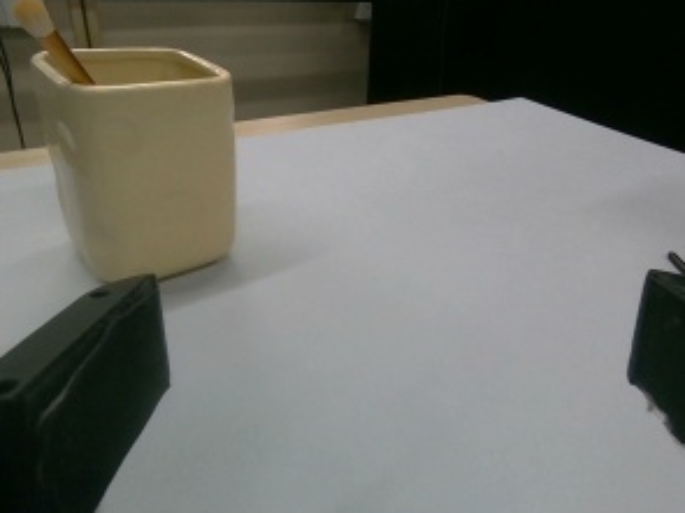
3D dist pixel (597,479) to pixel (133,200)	24.3 cm
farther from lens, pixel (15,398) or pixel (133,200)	pixel (133,200)
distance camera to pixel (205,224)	28.3 cm
